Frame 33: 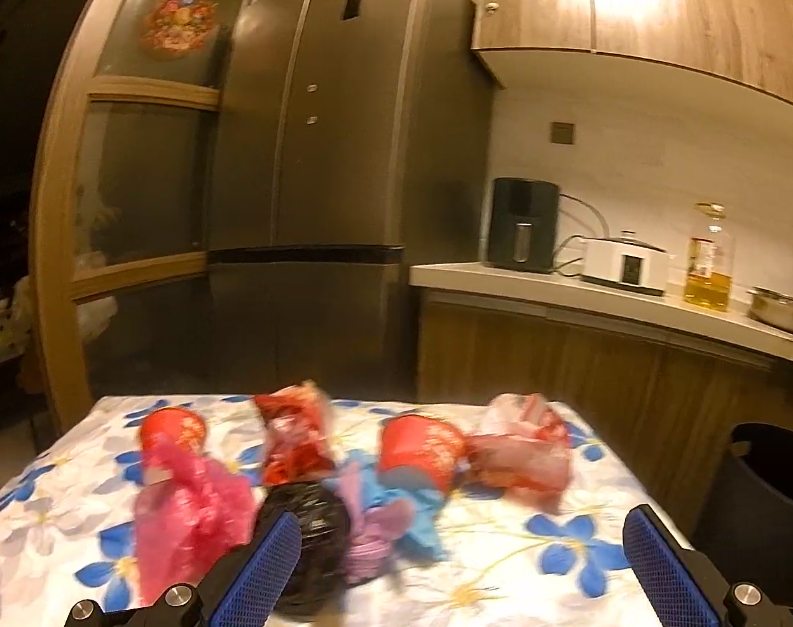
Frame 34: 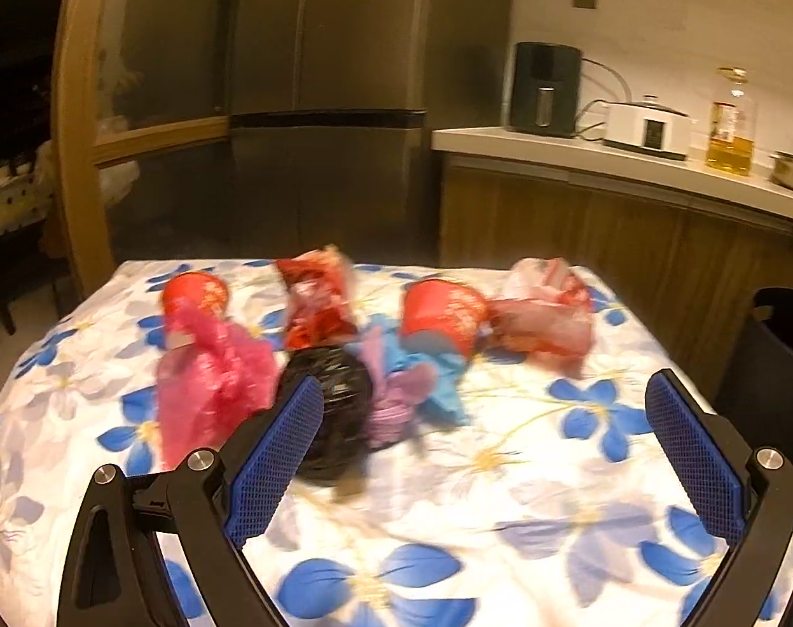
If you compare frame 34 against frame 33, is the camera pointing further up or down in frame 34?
down

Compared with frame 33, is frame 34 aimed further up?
no

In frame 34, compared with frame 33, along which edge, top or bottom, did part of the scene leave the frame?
top

